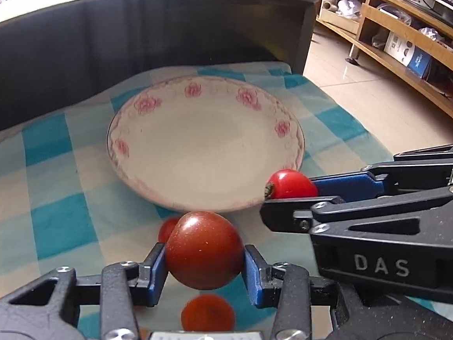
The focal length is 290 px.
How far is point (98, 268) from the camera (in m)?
0.21
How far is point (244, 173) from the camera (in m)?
0.27
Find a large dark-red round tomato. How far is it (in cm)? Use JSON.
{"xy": [203, 250], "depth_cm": 13.0}
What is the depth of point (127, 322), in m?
0.06
